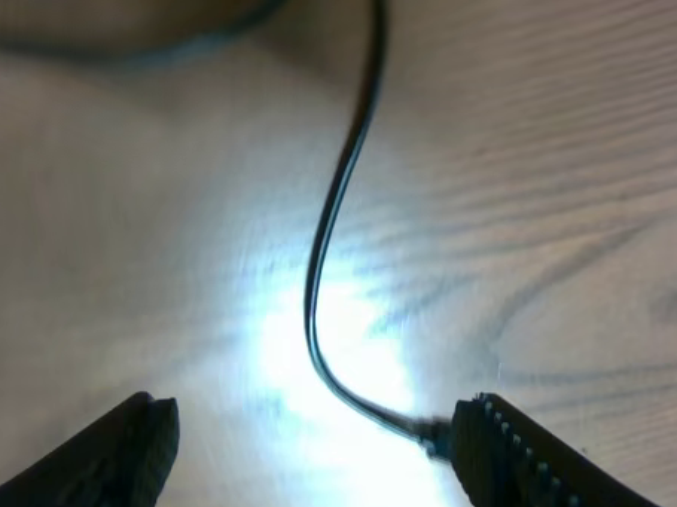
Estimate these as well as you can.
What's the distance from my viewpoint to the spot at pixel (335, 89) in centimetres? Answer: Maybe 17.1cm.
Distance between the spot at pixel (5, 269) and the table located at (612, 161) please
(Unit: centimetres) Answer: 23.8cm or so.
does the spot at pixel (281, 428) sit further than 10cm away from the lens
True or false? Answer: True
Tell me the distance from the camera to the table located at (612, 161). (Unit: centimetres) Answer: About 19.5cm.
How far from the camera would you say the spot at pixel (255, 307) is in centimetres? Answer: 19.3cm or so.
